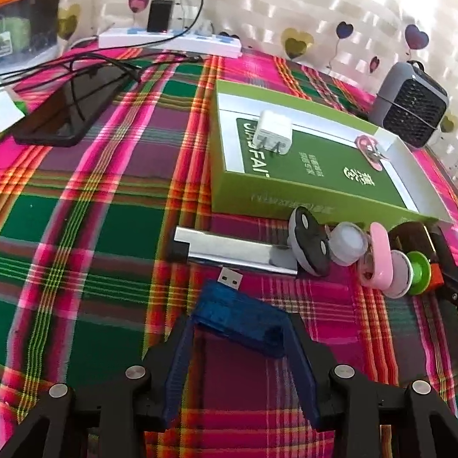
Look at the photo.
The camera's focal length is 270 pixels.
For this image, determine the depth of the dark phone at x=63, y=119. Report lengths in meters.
I'd say 0.177 meters.

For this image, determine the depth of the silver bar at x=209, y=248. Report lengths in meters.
I'd say 0.145 meters.

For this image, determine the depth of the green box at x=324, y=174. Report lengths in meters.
I'd say 0.227 meters.

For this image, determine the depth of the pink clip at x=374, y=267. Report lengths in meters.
I'd say 0.159 meters.

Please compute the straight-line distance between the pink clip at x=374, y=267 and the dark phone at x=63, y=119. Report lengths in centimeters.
It comes to 27.6 centimeters.

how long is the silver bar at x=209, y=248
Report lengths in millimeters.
It's about 65 millimeters long.

